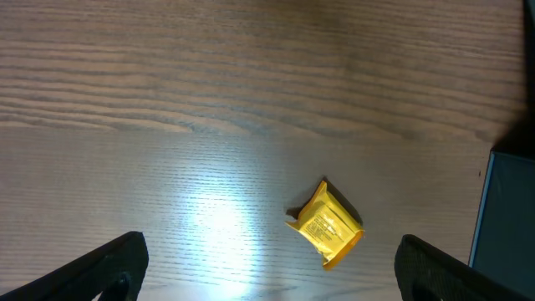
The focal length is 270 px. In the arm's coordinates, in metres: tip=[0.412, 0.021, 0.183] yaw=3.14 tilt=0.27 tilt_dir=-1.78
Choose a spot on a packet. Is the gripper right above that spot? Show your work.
Packet: at (326, 224)
Spot straight below the gripper: (258, 148)
Offset right in the image ~ 0.069 m
Offset up in the image ~ -0.074 m
Image right, in the arm's axes = (cos(yaw), sin(yaw)) = (cos(3.14), sin(3.14)) = (-1.000, 0.002)
Image up, in the arm's axes = (-sin(yaw), cos(yaw)) = (-0.002, -1.000)
Move = offset right * image right + offset up * image up = 0.069 * (-1.000, 0.002) + (-0.074) * (-0.002, -1.000) = (-0.069, 0.074) m
New position = tip + move = (0.412, 0.021) + (-0.069, 0.074) = (0.343, 0.095) m
Distance to move = sqrt((-0.069)**2 + 0.074**2) = 0.101 m
Lined up (within 0.02 m)? 0.101 >= 0.02, so no
